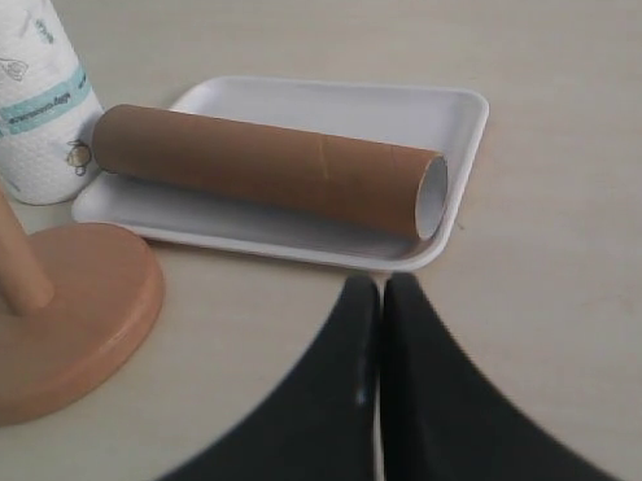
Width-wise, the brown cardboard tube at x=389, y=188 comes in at 49 mm.
